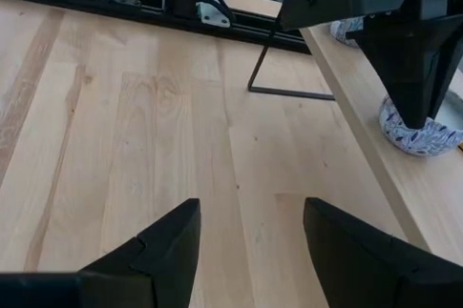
From the fingertips, the distance to the small round bowl seen at (429, 141) comes to 0.174 metres.
